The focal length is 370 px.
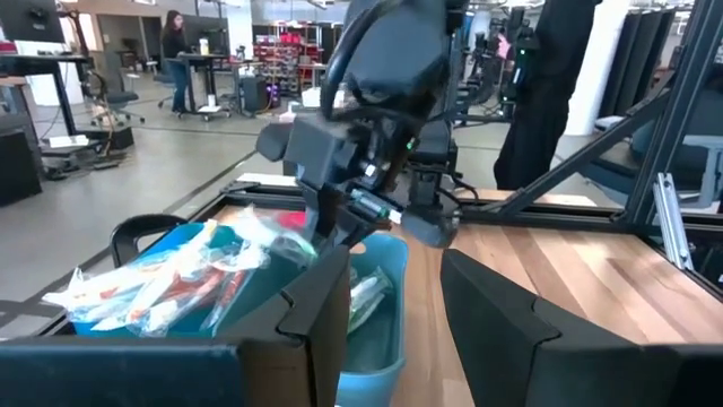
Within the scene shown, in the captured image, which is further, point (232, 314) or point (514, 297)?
point (232, 314)

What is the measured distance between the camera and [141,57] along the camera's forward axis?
4.952 m

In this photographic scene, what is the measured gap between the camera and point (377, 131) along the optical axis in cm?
24.6

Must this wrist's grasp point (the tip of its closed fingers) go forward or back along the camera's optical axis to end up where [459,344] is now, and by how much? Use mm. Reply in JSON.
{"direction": "back", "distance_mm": 18}

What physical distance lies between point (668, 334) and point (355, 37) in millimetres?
459

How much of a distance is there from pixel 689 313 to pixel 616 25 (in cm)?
576.9

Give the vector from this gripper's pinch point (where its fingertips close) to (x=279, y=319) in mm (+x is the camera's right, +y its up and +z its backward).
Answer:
(-25, -1, 45)

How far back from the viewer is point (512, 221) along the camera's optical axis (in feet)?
2.122

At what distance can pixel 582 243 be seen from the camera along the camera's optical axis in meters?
0.595

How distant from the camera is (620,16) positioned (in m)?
4.703

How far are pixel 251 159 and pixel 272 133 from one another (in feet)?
12.122

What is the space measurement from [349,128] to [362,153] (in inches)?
0.69

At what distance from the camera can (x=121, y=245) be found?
1.670ft

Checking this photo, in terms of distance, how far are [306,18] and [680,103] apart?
5155 millimetres

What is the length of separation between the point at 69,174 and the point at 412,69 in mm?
4159

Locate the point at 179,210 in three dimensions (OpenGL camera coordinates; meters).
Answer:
(-1.341, -0.030, -2.646)

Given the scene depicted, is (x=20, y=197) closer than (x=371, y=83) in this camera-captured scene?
No

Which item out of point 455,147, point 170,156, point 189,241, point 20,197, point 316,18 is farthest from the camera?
point 316,18

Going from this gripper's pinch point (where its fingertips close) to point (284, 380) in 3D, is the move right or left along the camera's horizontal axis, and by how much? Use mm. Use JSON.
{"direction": "left", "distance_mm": 20}

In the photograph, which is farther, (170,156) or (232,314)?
(170,156)

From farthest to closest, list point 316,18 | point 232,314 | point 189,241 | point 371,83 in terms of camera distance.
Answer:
point 316,18 → point 189,241 → point 232,314 → point 371,83

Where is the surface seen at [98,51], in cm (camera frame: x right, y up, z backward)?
(-309.4, 181.2, -422.7)

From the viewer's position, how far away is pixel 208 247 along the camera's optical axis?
43.9 cm

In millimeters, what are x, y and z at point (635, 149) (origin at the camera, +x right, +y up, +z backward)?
(1790, 375, -2388)

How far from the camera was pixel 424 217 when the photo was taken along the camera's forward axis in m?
0.263

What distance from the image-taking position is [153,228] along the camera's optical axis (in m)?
0.521

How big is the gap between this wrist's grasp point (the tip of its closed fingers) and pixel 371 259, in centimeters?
32.1
